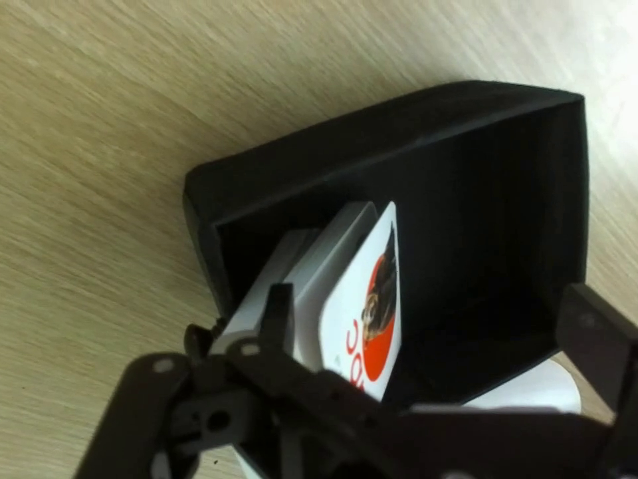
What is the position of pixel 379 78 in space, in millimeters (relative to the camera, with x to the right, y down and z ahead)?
(29, -78, 236)

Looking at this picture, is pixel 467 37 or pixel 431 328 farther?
pixel 431 328

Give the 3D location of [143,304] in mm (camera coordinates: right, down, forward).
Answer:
(-84, 31, 238)

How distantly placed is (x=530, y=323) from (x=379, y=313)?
4.37 inches

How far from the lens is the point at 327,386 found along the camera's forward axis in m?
0.093

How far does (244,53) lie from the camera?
0.212m

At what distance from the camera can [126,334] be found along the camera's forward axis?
240 millimetres

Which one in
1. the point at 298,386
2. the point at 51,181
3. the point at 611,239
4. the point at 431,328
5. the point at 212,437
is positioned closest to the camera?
the point at 298,386

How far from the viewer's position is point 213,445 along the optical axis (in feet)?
0.381

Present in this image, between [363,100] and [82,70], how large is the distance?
12.1cm

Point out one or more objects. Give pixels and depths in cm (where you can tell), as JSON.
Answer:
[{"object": "black box", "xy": [339, 151], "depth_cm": 18.9}, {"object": "books", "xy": [353, 293]}]

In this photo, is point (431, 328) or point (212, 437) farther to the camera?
point (431, 328)

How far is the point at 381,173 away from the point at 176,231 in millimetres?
104

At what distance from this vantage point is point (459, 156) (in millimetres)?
260

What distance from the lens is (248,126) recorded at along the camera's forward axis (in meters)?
0.223

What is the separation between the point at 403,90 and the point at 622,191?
0.185 metres

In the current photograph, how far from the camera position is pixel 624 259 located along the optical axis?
0.347 m

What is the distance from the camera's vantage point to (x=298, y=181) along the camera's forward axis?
171 millimetres
